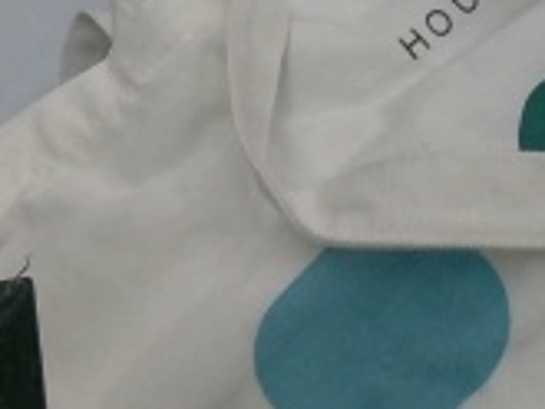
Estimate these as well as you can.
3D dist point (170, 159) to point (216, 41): 2 inches
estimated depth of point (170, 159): 10 inches
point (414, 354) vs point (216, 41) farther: Point (216, 41)
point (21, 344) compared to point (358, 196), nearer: Point (21, 344)
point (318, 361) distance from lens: 8 inches
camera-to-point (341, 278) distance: 9 inches
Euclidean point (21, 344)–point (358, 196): 6 inches
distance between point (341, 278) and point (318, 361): 1 inch
